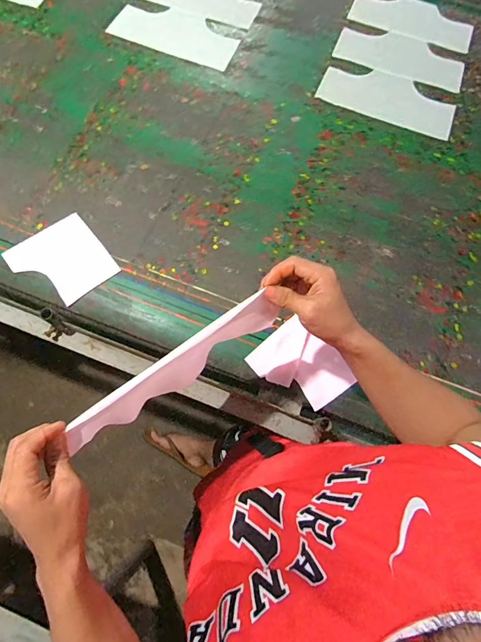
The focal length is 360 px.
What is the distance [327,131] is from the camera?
796 millimetres

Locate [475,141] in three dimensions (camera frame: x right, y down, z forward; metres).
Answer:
(0.525, -0.401, 0.817)

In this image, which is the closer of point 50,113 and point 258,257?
point 258,257

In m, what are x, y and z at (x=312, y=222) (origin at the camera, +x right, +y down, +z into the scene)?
(0.145, -0.197, 0.729)

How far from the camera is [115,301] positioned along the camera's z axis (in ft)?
2.13

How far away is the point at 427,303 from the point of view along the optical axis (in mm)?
672

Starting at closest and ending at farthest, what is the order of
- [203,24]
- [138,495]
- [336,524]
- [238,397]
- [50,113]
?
1. [336,524]
2. [238,397]
3. [50,113]
4. [203,24]
5. [138,495]

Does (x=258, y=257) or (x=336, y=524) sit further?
(x=258, y=257)

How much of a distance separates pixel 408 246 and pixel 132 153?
23.32 inches

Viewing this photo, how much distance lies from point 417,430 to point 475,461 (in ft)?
0.60

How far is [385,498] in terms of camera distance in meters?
0.30

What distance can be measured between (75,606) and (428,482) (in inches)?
13.09

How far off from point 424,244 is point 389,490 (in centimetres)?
55.3

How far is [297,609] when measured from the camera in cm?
27.0

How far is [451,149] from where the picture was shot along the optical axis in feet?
2.62

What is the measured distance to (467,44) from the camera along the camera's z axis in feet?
2.97

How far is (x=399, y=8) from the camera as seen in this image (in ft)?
3.09

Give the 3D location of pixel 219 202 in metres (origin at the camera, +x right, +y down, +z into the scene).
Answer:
(-0.041, -0.236, 0.731)

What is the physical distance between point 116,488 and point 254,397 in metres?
1.00

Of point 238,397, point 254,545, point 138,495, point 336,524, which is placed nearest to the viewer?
point 336,524

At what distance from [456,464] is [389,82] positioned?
0.88 m

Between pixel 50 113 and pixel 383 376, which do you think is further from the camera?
pixel 50 113

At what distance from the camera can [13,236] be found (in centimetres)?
68.1
